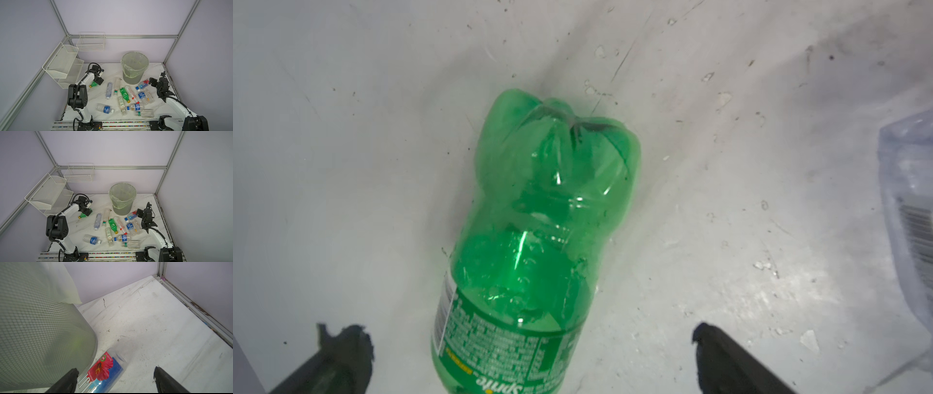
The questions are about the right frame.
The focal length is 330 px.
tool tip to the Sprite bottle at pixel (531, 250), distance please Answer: approximately 1.1 inches
